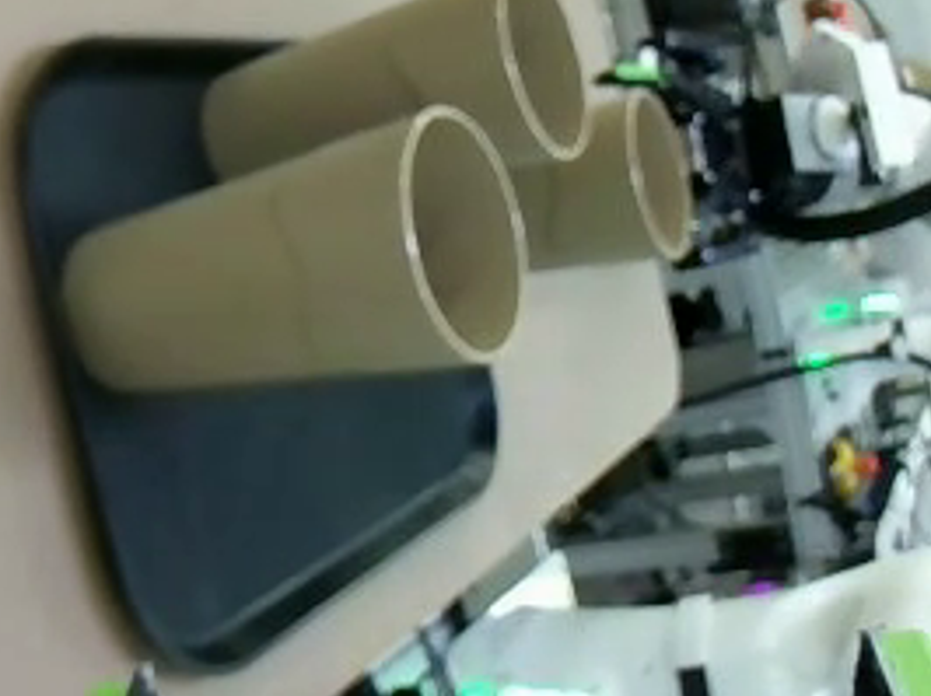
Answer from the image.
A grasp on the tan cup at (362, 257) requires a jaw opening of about 72 mm.
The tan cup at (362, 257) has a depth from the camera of 391 mm.
